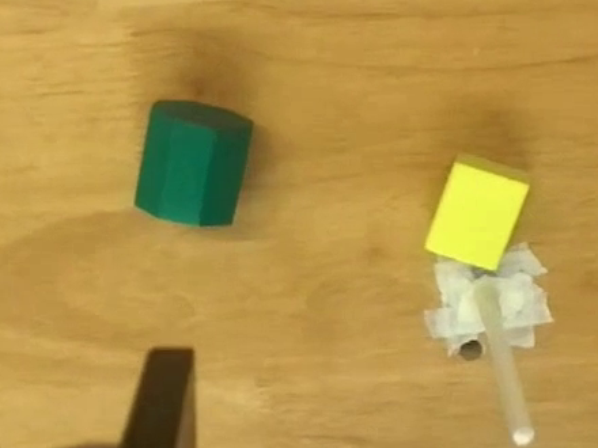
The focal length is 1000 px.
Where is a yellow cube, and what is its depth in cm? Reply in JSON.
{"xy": [483, 188], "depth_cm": 35.4}
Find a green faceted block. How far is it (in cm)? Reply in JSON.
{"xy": [199, 133], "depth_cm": 34.7}
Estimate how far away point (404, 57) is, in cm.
37.1
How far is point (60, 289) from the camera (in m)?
0.409
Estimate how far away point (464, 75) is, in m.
0.372
